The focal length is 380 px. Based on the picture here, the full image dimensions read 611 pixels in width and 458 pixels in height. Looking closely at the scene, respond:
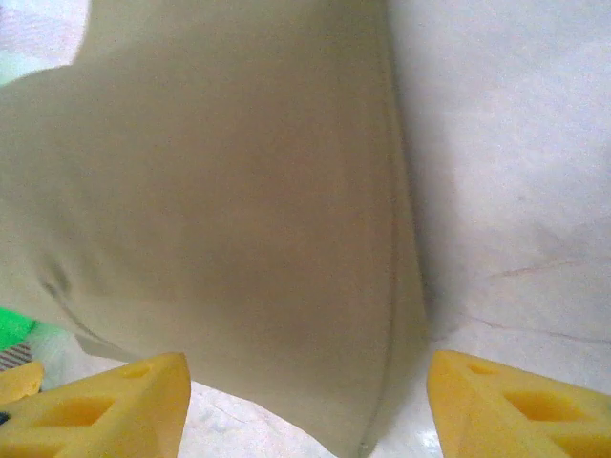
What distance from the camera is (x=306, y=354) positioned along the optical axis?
0.14 m

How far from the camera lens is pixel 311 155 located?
0.465ft

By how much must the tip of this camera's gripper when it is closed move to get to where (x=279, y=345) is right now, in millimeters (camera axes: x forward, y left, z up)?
(52, 10, -10)

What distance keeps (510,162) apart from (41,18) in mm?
451

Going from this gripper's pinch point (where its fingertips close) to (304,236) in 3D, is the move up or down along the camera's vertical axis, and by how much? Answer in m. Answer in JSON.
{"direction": "up", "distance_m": 0.033}

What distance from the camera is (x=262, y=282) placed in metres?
0.14

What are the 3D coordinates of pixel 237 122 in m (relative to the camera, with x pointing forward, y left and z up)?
(0.144, 0.024, 0.041)

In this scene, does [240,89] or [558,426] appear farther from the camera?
[240,89]

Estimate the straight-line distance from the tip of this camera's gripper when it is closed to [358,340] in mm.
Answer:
50

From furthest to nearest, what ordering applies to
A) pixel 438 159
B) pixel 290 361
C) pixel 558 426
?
pixel 290 361 > pixel 438 159 > pixel 558 426

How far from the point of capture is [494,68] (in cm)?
11.1

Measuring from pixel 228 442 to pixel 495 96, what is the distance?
0.779 ft

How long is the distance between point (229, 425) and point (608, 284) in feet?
0.70

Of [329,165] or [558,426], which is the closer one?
[558,426]

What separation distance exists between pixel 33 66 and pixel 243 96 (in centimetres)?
39.5

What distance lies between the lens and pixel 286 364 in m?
0.15

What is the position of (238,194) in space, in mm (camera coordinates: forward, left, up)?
(147, 25, 14)

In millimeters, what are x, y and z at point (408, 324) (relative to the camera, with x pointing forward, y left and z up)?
(135, -39, -34)

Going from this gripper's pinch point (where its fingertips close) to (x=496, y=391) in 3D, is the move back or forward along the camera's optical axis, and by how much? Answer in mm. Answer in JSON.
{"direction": "back", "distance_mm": 24}

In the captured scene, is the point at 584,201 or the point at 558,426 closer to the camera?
the point at 558,426

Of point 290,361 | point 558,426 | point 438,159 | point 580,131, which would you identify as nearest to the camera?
point 558,426

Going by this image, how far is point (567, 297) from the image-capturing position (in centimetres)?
10.6

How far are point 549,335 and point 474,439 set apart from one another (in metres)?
0.06

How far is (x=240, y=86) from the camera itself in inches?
5.63

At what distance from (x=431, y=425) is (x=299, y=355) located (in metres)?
0.06

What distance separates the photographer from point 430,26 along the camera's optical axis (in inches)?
4.79

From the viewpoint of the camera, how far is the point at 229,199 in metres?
0.15
